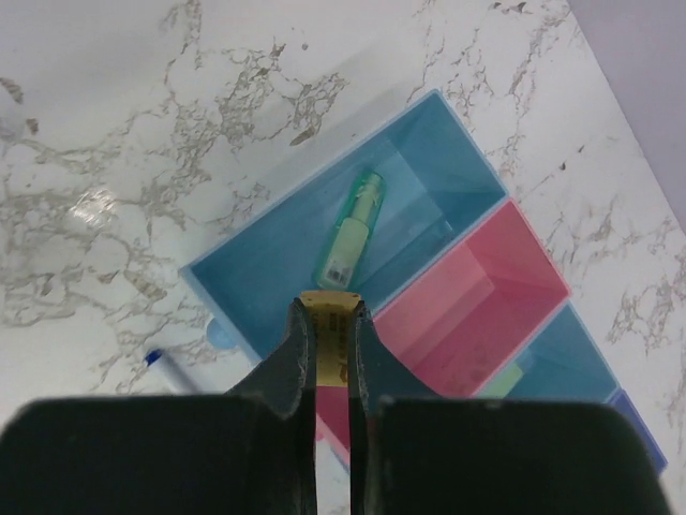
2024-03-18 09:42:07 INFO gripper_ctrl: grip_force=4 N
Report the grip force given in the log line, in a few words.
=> 4 N
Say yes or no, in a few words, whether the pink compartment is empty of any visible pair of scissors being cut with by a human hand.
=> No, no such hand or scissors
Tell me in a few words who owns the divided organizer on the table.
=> Can't tell from the photo
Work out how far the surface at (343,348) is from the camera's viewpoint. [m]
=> 0.140
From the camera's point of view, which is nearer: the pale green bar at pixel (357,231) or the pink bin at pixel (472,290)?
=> pale green bar
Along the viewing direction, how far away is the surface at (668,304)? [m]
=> 0.389
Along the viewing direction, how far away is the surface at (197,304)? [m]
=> 0.256
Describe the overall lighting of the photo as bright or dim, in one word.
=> Dim
